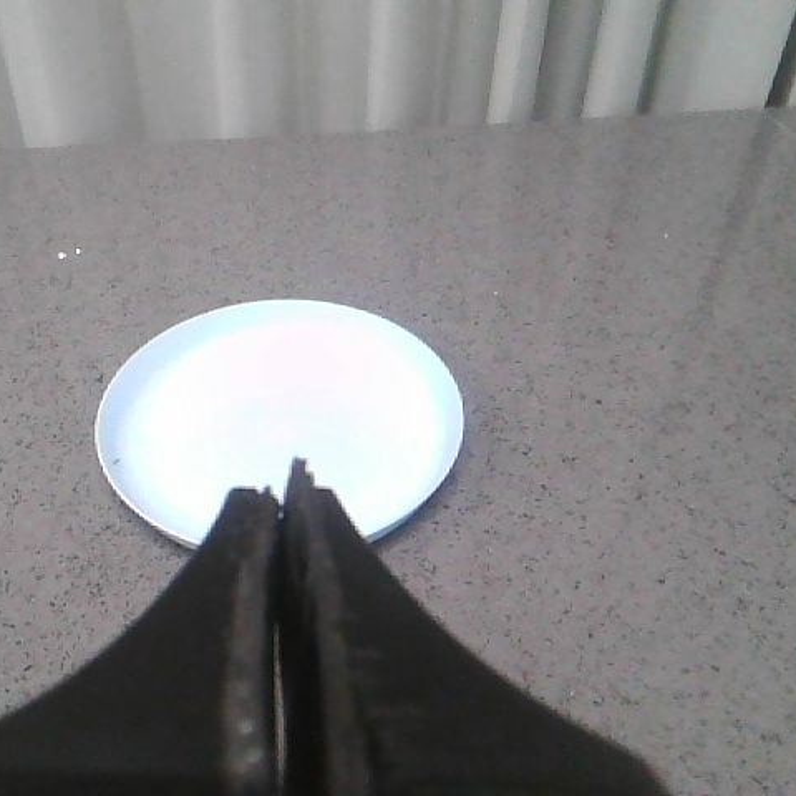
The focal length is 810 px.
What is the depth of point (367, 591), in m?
0.089
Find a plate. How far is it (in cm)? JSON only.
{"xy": [256, 385], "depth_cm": 45.7}
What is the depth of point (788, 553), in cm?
35.2
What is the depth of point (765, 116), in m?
0.690
